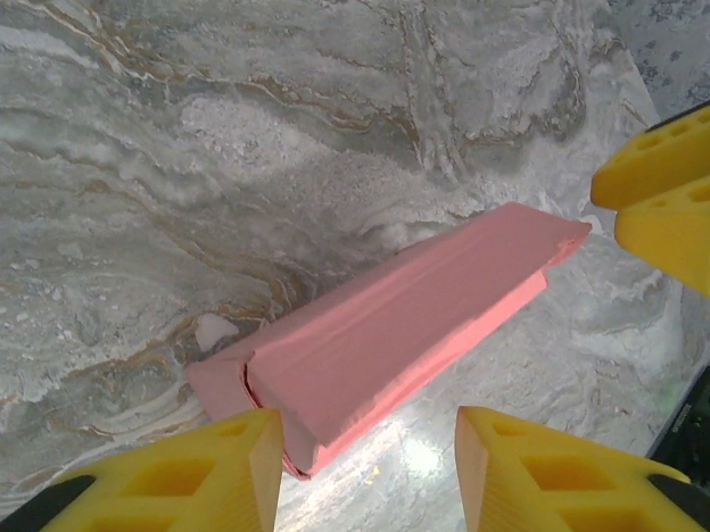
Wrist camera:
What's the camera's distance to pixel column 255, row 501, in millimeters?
Depth: 74 mm.
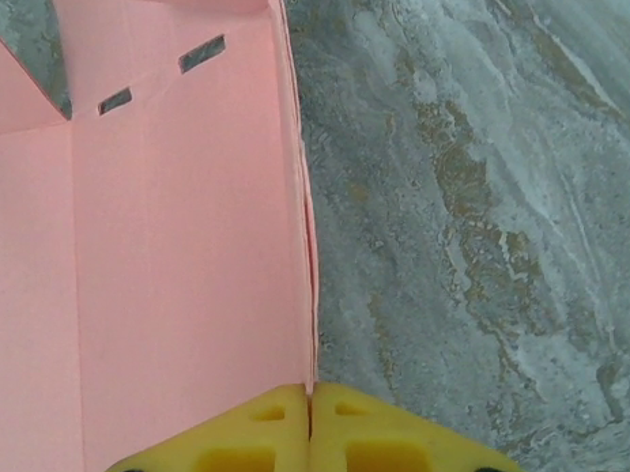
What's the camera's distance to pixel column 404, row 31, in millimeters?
Depth: 258 mm.
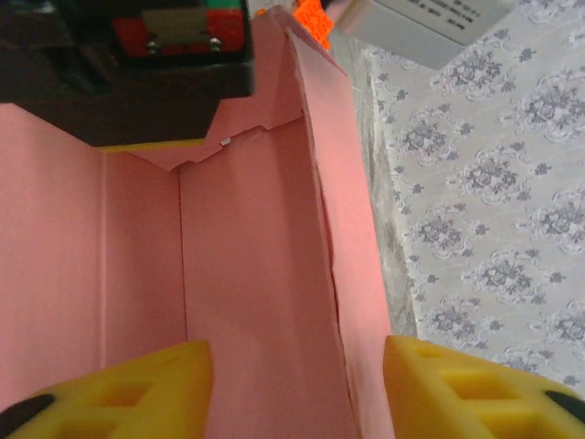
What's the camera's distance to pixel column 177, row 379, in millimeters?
Depth: 71 mm.
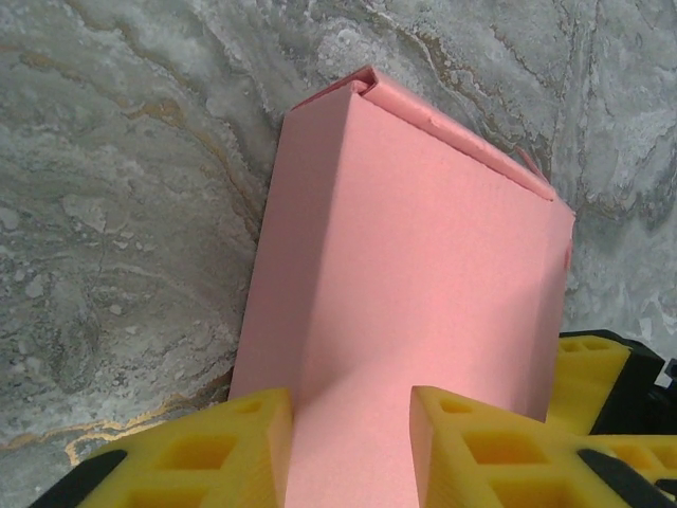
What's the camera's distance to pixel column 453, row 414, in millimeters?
Depth: 75 mm.
